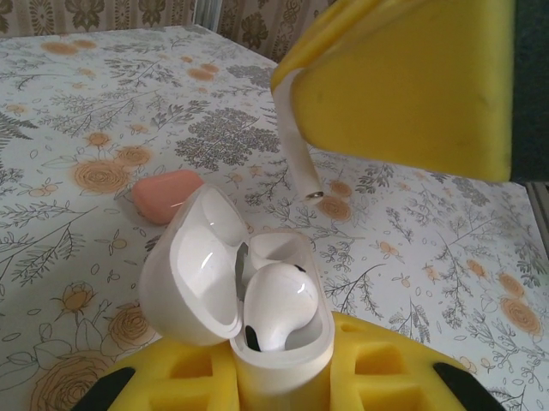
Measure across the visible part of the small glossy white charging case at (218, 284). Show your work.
Physical size ~ 3.9 cm
Opposite edges: (157, 244), (330, 359)
Size in the image = sqrt((330 - 157)**2 + (359 - 244)**2) = 208 px
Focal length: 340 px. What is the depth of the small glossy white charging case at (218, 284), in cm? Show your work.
Depth = focal length * physical size / size in the image = 340 * 3.9 / 208 = 6.4 cm
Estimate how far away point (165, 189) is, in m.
0.264
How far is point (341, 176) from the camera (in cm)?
40.5
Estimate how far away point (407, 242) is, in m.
0.344
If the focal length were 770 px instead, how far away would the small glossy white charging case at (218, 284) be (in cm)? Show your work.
Depth = focal length * physical size / size in the image = 770 * 3.9 / 208 = 14.4 cm
